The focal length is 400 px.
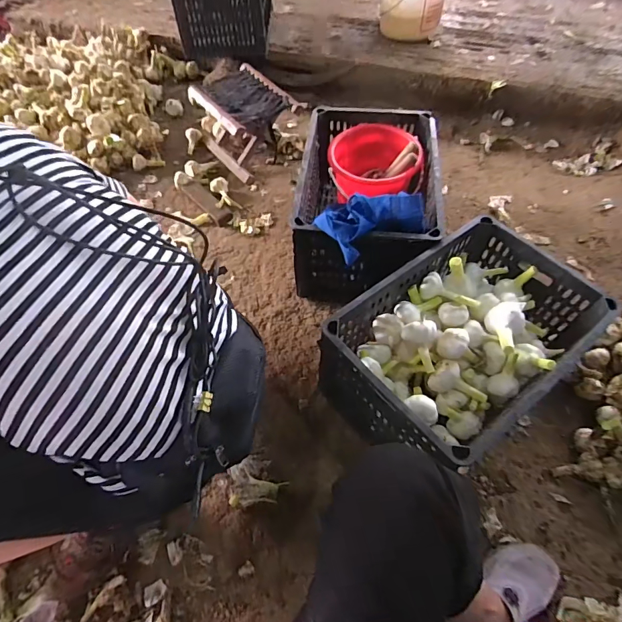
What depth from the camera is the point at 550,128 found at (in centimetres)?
135.1

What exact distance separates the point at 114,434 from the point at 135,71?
1.542m

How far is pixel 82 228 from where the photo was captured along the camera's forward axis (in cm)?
48.3

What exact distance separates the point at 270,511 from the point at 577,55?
171.5 centimetres

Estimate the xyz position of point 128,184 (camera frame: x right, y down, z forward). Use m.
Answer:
(-0.571, -0.392, 1.266)

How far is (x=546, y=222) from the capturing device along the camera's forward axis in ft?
3.696

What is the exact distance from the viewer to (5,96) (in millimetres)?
1383

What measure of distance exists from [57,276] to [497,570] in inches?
29.32

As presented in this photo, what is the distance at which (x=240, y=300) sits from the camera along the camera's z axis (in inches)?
38.61

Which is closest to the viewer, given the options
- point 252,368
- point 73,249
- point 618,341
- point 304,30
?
point 73,249

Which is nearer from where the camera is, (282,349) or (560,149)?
(282,349)

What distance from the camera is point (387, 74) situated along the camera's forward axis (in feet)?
4.691

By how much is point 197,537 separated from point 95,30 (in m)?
1.868

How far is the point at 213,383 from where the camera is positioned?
1.846 feet

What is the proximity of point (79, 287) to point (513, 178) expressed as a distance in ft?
4.023

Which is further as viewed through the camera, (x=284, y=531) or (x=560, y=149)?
(x=560, y=149)

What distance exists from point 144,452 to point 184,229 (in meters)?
0.739

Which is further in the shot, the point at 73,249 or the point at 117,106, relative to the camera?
the point at 117,106

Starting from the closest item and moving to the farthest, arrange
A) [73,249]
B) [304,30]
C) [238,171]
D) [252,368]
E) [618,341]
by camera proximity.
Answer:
[73,249] < [252,368] < [618,341] < [238,171] < [304,30]

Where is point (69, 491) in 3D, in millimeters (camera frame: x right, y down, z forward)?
(-371, 277, 606)

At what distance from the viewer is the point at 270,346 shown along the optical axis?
0.907 m

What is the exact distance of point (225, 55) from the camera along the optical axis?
1.501m

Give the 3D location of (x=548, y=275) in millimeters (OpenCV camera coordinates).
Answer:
(452, -66, 776)
